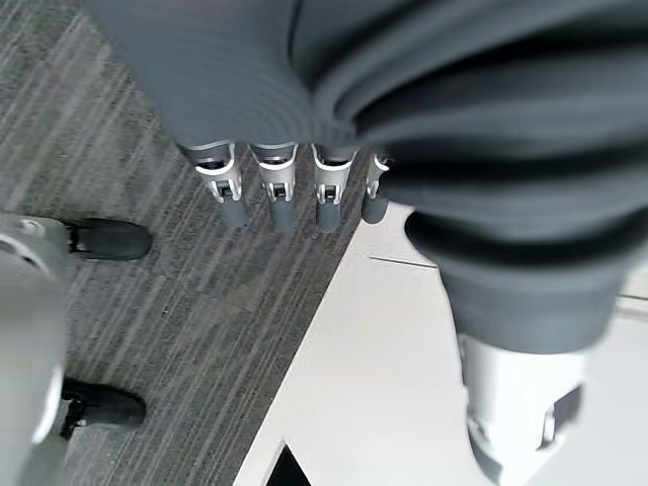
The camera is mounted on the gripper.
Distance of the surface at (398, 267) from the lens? 58.9 cm
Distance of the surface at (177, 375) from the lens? 61.9 cm
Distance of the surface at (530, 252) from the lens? 5.1 cm
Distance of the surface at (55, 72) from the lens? 47.1 cm
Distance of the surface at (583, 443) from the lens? 28.8 cm
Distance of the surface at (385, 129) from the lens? 5.8 cm
